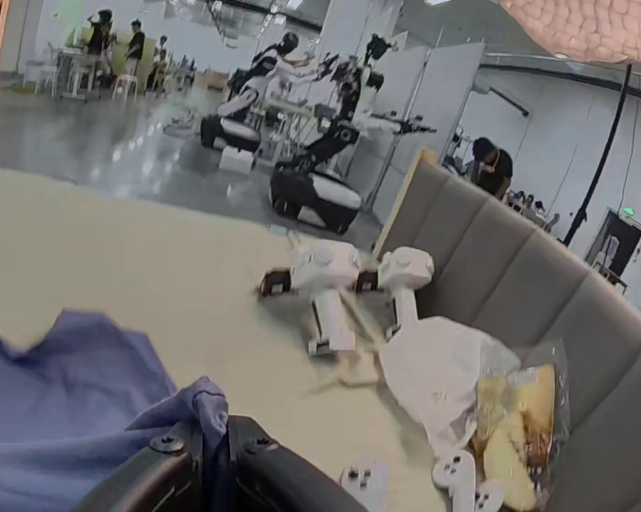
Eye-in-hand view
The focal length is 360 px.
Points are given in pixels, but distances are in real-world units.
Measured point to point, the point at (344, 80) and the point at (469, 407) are 247.1 centimetres apart.
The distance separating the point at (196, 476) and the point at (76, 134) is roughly 390.6 centimetres.
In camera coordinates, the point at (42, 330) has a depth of 40.3 centimetres.
